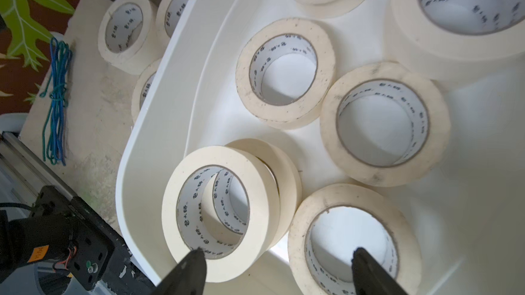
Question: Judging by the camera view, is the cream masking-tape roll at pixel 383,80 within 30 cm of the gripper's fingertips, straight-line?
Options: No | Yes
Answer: Yes

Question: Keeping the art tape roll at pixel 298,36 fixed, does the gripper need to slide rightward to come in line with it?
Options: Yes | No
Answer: Yes

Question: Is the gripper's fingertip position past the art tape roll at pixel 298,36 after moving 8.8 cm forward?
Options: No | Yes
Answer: No

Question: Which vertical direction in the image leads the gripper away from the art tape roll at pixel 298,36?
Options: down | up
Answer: down

